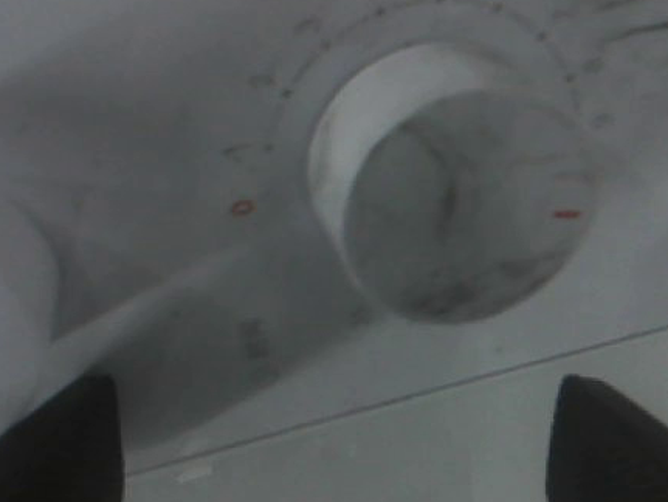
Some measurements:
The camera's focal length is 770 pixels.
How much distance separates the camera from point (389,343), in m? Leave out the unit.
0.132

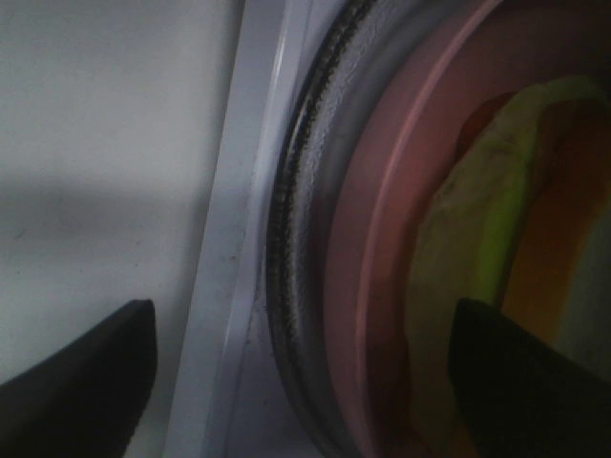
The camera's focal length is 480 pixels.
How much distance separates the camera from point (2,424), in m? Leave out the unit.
0.067

